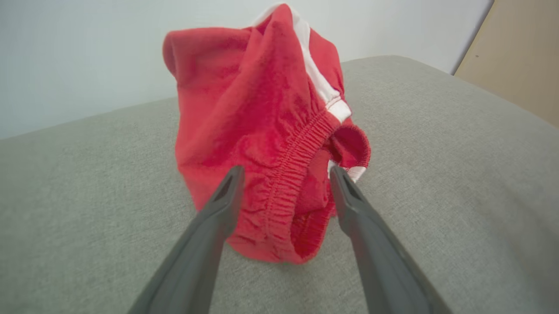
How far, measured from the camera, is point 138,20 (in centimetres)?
38.4

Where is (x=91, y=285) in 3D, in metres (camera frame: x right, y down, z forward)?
(-0.126, 0.080, 0.134)

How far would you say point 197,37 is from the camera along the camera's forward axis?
0.127 metres

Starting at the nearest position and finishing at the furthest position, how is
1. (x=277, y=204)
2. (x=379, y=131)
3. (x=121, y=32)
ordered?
(x=277, y=204) → (x=379, y=131) → (x=121, y=32)

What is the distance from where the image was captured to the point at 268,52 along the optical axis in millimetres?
125

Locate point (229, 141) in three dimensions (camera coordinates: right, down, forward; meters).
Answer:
(-0.031, -0.016, 0.131)

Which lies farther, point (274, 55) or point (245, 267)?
point (245, 267)

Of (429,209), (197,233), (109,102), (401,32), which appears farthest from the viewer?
(401,32)

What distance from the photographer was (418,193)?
21.4 cm

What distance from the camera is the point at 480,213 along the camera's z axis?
206mm

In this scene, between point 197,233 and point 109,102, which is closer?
point 197,233

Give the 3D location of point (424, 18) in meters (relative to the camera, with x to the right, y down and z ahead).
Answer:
(0.536, -0.550, 0.744)

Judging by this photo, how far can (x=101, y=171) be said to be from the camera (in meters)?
0.202

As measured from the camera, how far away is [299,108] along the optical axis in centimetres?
13.4

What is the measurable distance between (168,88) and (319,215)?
482mm

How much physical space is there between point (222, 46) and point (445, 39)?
1169mm

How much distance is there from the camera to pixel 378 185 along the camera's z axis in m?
0.216

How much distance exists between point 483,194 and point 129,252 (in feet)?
1.135

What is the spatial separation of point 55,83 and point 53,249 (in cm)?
40.5

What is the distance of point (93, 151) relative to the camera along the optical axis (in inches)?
8.81

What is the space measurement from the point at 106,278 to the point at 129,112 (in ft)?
0.771

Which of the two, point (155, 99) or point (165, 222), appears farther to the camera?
point (155, 99)

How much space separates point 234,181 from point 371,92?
0.363 m
